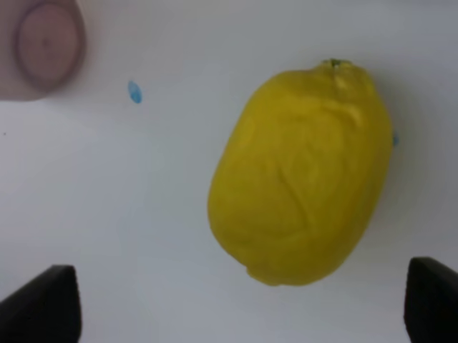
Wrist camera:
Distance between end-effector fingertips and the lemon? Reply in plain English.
The gap is 4.5 cm.

